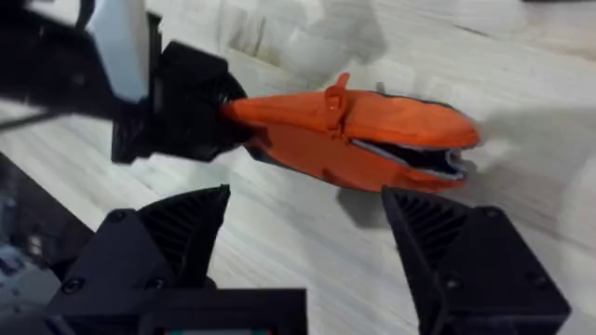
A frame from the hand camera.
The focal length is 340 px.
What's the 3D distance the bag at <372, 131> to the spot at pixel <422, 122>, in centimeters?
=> Roughly 3.5 centimeters.
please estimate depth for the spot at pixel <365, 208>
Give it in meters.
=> Roughly 0.350 meters.
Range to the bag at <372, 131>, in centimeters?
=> Roughly 24.5 centimeters.
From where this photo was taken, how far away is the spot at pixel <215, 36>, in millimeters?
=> Roughly 424 millimeters.
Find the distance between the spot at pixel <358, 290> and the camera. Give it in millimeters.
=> Roughly 360 millimeters.
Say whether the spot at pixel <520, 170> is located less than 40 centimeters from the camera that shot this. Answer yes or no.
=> Yes.
